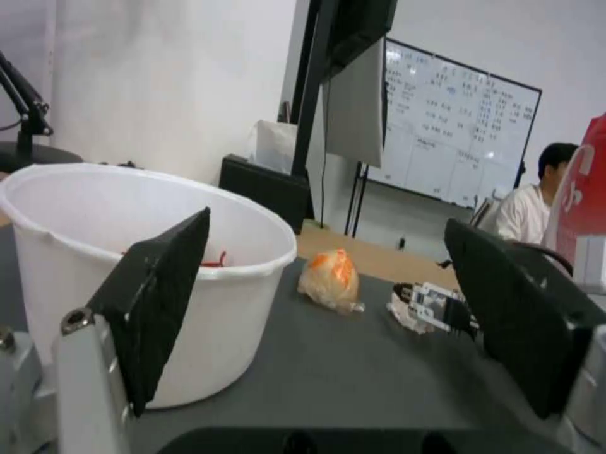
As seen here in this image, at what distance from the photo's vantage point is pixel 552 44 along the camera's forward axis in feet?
9.355

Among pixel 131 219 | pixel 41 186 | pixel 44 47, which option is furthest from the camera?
pixel 44 47

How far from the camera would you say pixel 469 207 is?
10.233 ft

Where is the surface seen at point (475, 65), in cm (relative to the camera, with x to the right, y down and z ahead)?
(162.5, -115.2, 286.7)

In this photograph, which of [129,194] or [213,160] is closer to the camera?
[129,194]

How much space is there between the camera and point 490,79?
2881mm

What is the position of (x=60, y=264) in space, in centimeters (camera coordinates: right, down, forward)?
(-14.2, 1.6, 17.9)

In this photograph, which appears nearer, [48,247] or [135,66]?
[48,247]

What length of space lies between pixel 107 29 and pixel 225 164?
393mm

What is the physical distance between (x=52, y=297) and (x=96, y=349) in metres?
0.166

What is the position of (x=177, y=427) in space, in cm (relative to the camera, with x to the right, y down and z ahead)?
(-8.8, 10.5, 21.4)

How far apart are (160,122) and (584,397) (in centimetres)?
83.4

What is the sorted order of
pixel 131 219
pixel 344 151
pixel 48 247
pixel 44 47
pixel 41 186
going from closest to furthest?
1. pixel 48 247
2. pixel 41 186
3. pixel 131 219
4. pixel 44 47
5. pixel 344 151

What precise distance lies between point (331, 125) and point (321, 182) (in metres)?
1.021

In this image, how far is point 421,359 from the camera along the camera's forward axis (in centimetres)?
36.9

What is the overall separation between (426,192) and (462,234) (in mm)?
3191

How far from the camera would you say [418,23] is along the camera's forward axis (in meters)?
2.790

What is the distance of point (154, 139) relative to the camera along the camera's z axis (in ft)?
2.501

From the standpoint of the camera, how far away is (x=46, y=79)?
716mm

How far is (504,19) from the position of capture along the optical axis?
2805 mm

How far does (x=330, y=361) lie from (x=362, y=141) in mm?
1700

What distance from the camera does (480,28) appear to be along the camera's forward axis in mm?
2812

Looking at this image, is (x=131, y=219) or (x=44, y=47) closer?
(x=131, y=219)
